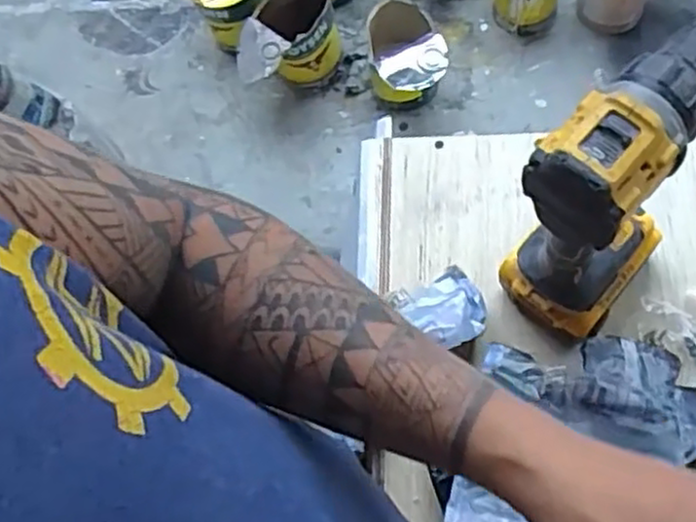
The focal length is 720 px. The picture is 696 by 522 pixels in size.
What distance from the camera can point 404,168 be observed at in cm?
62.6

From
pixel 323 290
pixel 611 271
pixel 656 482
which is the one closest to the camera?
pixel 656 482

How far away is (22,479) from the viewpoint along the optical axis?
213mm

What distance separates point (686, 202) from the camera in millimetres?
564

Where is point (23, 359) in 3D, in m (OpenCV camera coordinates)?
(-0.091, 0.027, 0.227)

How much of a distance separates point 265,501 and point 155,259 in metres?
0.124

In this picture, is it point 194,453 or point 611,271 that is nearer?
point 194,453

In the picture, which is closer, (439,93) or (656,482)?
(656,482)

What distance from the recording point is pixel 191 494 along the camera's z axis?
0.267 metres

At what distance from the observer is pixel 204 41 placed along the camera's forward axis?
1773mm

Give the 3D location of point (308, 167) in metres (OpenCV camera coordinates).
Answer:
(-0.085, -0.221, 1.671)

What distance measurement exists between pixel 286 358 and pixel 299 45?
1.288m

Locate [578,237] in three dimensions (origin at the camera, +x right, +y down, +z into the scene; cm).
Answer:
(12.4, -1.3, 37.5)

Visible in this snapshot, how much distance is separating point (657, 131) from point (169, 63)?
5.367 ft

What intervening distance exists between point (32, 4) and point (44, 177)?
1863 millimetres

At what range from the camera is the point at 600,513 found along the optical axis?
1.016 ft

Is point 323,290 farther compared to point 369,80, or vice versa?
point 369,80

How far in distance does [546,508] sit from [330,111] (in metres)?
1.449

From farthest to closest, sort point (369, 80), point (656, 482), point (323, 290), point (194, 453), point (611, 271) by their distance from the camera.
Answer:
point (369, 80)
point (611, 271)
point (323, 290)
point (656, 482)
point (194, 453)

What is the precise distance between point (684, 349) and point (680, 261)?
0.072 metres

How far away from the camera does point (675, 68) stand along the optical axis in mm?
354

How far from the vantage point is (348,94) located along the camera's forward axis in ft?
5.590

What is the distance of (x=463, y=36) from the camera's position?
1.731 metres
